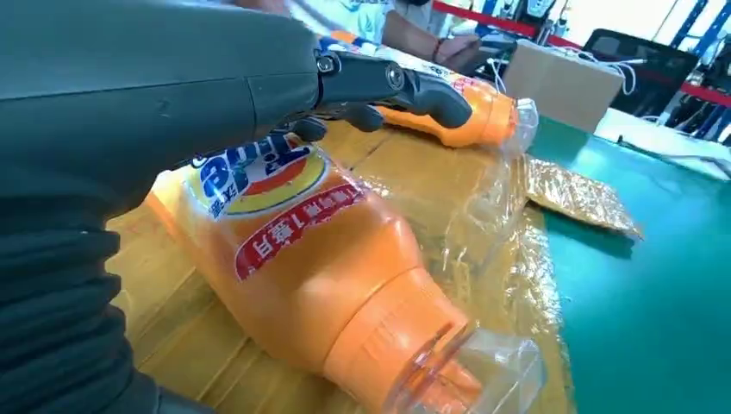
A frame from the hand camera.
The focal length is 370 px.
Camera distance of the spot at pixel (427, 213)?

27.1cm

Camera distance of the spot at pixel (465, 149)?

37.8cm

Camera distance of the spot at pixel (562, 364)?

18.6cm

